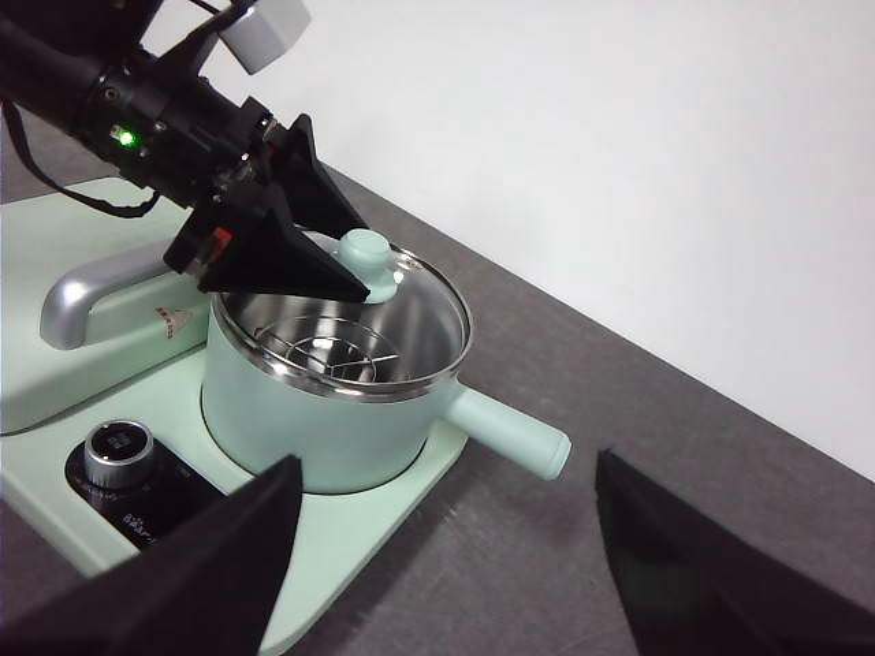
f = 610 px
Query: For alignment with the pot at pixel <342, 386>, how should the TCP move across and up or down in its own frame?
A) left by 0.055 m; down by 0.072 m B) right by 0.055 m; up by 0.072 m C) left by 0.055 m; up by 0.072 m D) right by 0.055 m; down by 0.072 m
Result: A) left by 0.055 m; down by 0.072 m
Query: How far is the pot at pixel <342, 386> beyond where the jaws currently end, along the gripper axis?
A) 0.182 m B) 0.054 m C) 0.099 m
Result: A) 0.182 m
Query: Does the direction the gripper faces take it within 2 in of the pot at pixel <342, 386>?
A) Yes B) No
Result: B) No
